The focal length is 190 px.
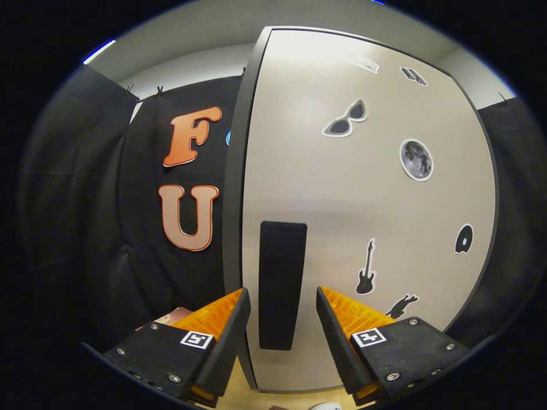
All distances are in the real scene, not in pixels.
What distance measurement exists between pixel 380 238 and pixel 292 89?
166 mm

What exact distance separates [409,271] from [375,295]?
4.1 centimetres

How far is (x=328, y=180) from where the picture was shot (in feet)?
0.442

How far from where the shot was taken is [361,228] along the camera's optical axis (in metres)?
0.132

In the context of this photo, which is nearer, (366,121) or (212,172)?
(366,121)

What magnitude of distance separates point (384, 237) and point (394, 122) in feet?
0.396

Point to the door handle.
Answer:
(282,285)

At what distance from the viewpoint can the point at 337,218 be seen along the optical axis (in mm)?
134

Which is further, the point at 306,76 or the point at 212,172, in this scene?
the point at 212,172

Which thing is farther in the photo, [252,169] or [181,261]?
[181,261]

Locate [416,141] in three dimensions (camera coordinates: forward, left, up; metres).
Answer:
(0.126, -0.131, 0.071)

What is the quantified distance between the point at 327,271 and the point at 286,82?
193 millimetres

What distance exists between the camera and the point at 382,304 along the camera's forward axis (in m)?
0.127

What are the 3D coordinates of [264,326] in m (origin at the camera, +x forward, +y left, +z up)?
(0.118, 0.009, -0.110)

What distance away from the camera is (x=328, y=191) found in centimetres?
13.5

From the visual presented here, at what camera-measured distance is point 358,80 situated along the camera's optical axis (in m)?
0.131

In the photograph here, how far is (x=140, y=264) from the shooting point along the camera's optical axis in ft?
2.205

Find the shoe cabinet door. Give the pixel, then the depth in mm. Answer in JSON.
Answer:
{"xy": [370, 228], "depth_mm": 131}

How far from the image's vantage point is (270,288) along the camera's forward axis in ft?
0.380
